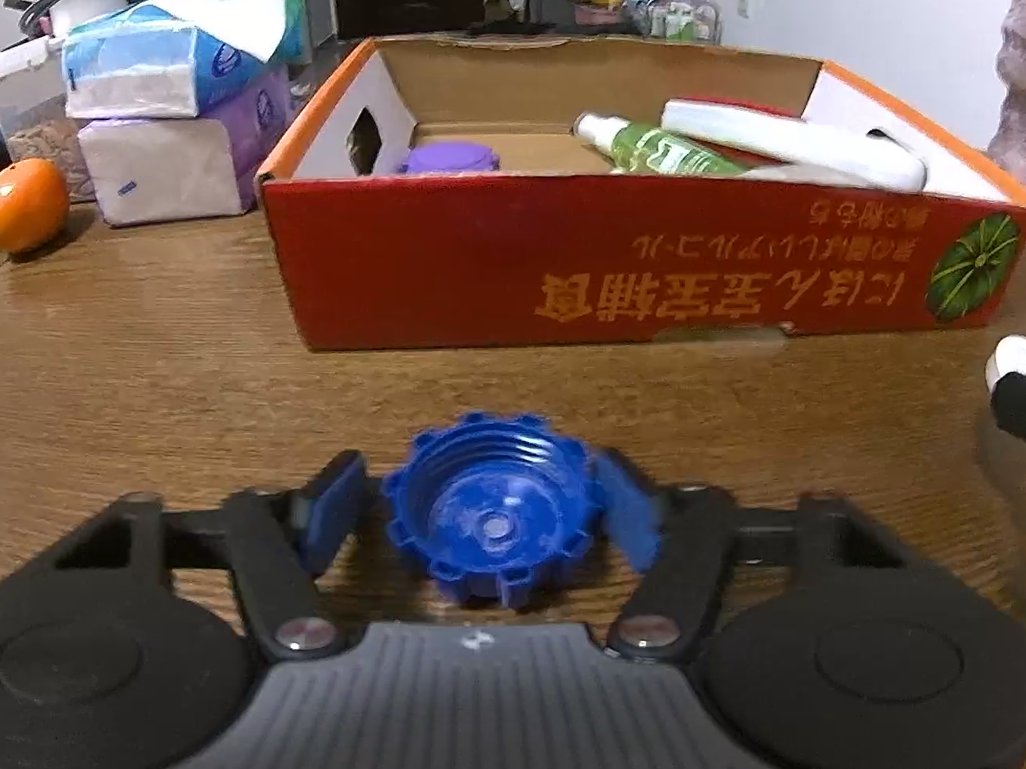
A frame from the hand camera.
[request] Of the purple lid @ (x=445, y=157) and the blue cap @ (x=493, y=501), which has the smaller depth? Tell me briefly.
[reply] Closer: the blue cap
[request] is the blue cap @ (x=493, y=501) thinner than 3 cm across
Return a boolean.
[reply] False
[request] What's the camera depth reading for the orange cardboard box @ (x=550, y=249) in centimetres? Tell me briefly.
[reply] 18.6 cm.
